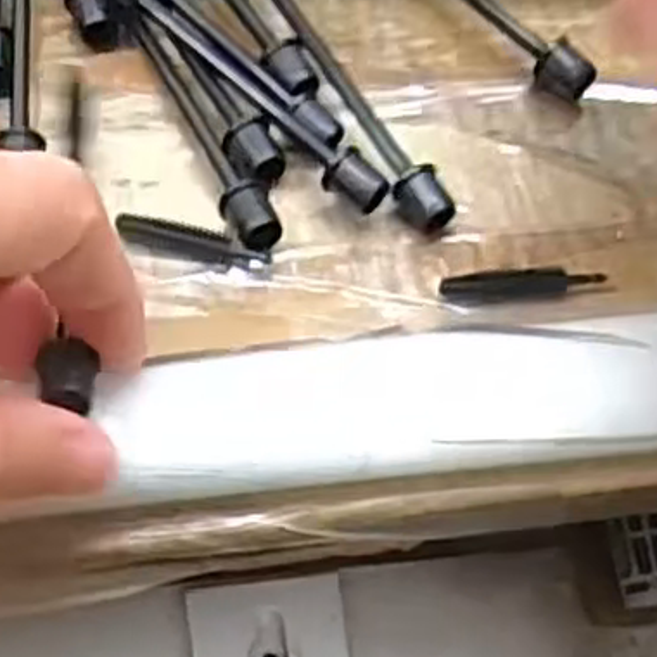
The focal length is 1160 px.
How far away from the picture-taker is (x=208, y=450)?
0.669 feet

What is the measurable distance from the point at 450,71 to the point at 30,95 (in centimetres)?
9.7

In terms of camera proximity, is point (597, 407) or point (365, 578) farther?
point (365, 578)

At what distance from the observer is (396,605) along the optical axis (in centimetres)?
28.8

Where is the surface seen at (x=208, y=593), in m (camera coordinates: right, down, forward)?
(-0.029, 0.063, 0.274)

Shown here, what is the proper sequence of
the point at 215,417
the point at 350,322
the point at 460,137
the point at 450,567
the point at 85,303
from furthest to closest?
the point at 450,567, the point at 460,137, the point at 350,322, the point at 215,417, the point at 85,303

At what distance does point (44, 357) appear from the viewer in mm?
198

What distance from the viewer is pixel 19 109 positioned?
0.823 ft

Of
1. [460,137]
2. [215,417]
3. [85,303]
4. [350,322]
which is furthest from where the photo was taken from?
[460,137]

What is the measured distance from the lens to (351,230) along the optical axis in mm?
248

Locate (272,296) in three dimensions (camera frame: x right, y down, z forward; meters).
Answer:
(-0.011, -0.006, 0.237)

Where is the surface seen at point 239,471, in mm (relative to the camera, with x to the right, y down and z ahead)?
(-16, 25, 203)

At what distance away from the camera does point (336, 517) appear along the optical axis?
0.21 m

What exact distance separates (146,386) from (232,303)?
0.04m

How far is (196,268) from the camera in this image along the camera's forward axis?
24.0 centimetres

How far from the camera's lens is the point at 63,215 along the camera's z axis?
167mm

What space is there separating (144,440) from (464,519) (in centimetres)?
6.3

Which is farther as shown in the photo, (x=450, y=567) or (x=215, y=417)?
(x=450, y=567)

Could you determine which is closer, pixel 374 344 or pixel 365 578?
pixel 374 344

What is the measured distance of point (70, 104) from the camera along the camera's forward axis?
0.26 m

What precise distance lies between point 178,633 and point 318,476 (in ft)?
0.29

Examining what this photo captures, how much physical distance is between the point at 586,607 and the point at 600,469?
0.294ft

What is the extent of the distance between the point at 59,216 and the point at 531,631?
181 millimetres
